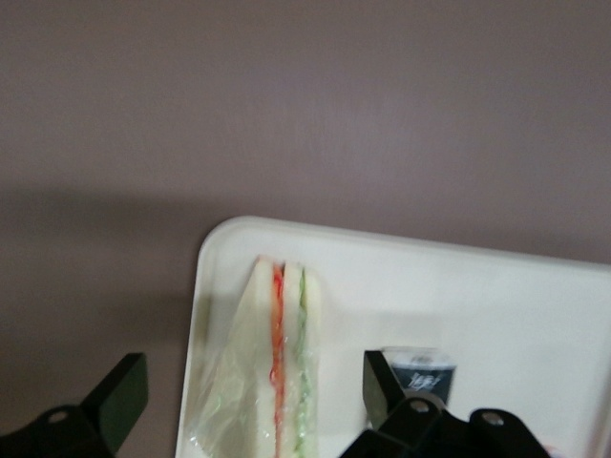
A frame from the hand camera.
[request] Report the depth value at the surface at <136, 185>. Write numbers in words.
[reply] Twenty-five centimetres.
[request] What's the as-the-crow-flies distance from the sandwich located at <277, 373> to the tray located at <497, 305>? Write numbers in words.
[reply] Twenty centimetres.
[request] What's the depth of the tray located at <497, 305> in this frame? Write numbers in words.
[reply] Thirty-two centimetres.
